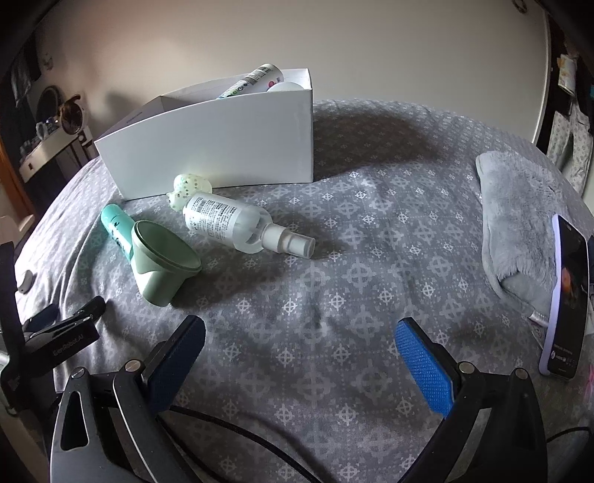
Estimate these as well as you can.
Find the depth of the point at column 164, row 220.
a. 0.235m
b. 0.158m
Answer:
a
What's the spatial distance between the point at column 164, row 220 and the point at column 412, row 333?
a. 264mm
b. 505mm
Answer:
a
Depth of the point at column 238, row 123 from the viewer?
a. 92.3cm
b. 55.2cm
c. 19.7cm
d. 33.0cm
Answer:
c
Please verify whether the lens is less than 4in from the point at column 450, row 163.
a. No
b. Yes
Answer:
a
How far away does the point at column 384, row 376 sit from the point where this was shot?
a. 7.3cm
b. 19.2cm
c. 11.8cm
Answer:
c
